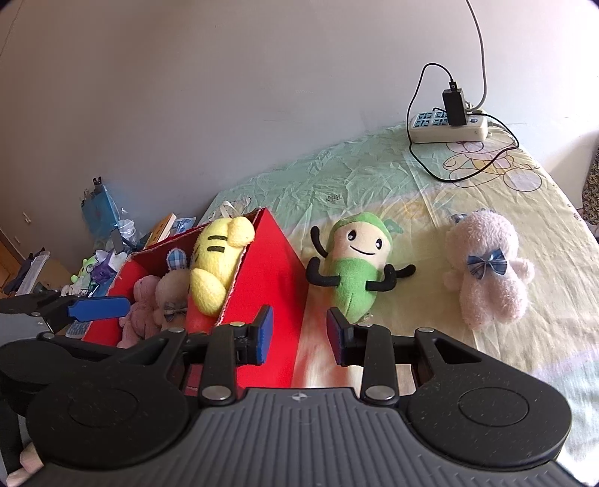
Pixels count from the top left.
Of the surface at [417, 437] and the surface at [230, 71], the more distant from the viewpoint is the surface at [230, 71].
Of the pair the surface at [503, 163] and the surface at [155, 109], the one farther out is the surface at [155, 109].
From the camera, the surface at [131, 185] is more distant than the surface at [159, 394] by 31.7 inches.
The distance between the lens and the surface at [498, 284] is 8.1 inches.
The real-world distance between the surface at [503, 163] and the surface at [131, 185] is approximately 42.1 inches.
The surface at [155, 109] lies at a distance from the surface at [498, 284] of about 33.8 inches.
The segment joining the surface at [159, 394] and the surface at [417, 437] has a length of 2.2 inches.
